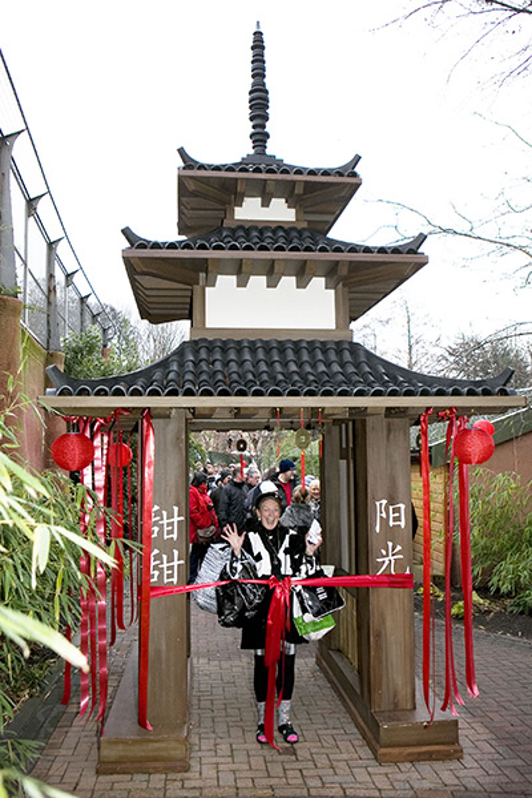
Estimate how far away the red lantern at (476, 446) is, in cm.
447.3
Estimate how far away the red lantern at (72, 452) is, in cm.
435.9
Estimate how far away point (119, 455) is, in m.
6.207
